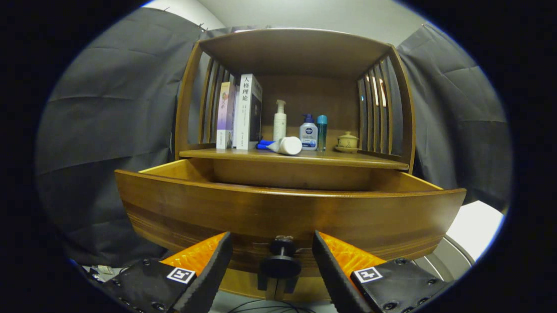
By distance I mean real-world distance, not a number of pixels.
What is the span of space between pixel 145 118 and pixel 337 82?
38.37 inches

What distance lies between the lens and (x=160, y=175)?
9.80 inches

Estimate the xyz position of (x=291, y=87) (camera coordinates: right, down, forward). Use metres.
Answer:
(0.054, -0.338, 0.637)

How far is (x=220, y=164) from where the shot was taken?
459 millimetres

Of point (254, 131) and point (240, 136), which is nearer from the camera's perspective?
point (240, 136)

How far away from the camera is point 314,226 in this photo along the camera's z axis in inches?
5.58

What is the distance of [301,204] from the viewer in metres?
0.140

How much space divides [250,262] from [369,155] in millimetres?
511

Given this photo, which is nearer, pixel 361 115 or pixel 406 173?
pixel 406 173

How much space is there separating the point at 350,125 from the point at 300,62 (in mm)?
346

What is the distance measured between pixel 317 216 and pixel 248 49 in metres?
0.555

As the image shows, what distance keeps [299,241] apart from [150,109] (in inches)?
39.31

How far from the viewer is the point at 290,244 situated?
0.136 m

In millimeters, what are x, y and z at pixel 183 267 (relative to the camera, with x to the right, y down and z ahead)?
(-62, 80, 68)

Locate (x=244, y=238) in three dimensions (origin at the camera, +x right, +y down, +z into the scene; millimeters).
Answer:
(-36, 98, 150)

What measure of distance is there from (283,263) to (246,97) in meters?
0.462

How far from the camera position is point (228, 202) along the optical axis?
146 millimetres

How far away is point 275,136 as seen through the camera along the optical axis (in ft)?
1.819

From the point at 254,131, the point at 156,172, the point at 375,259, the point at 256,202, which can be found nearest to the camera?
the point at 375,259

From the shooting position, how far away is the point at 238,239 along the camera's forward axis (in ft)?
0.494

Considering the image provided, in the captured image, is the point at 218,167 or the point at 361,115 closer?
the point at 218,167

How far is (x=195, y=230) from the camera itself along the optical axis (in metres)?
0.155

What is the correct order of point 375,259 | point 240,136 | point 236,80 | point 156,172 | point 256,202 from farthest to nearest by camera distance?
point 236,80, point 240,136, point 156,172, point 256,202, point 375,259
